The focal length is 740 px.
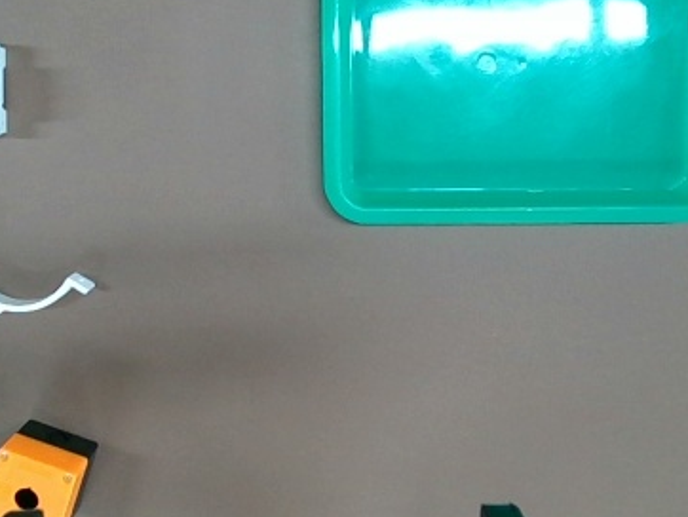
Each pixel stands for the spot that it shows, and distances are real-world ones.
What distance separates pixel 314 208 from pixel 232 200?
72 mm

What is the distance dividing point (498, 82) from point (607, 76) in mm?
89

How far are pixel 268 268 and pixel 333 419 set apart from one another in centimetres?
15.3

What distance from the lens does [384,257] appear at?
65.1cm

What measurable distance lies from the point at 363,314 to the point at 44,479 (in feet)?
1.031

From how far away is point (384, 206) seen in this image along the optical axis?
625mm

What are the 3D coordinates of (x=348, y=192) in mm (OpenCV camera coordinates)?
(3, -56, 625)

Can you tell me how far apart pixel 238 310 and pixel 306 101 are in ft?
0.641

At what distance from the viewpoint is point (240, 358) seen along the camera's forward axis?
2.206ft

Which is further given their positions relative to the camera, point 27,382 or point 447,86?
point 27,382

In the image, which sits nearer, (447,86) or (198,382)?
(447,86)

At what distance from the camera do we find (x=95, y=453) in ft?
2.277

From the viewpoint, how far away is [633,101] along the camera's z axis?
0.622 metres

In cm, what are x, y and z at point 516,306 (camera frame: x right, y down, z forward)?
(15.1, 4.3, 65.8)

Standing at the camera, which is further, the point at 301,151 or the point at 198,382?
the point at 198,382

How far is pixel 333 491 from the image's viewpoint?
2.287 feet

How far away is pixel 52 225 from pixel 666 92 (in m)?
0.542

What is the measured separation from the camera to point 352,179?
2.068 feet

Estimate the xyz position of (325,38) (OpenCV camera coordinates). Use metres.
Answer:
(-0.015, -0.180, 0.600)

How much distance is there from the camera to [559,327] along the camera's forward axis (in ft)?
2.171

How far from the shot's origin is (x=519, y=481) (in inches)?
27.25
